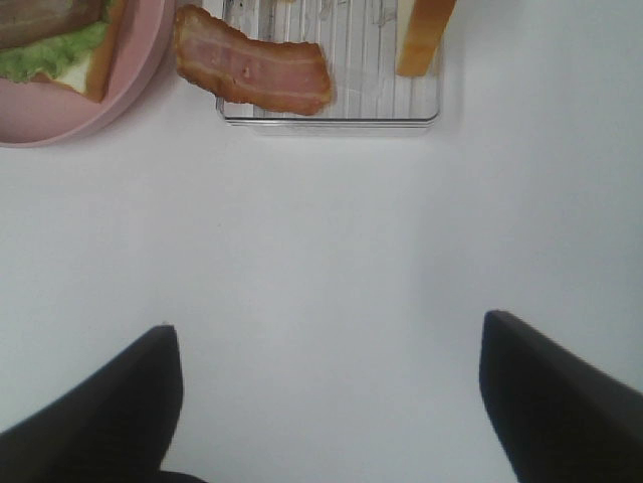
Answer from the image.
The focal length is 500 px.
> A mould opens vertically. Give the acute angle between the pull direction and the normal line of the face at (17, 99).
~9 deg.
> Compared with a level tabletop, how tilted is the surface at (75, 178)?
~0 deg.
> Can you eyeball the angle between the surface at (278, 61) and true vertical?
~56 deg.
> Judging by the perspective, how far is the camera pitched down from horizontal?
~80 deg.
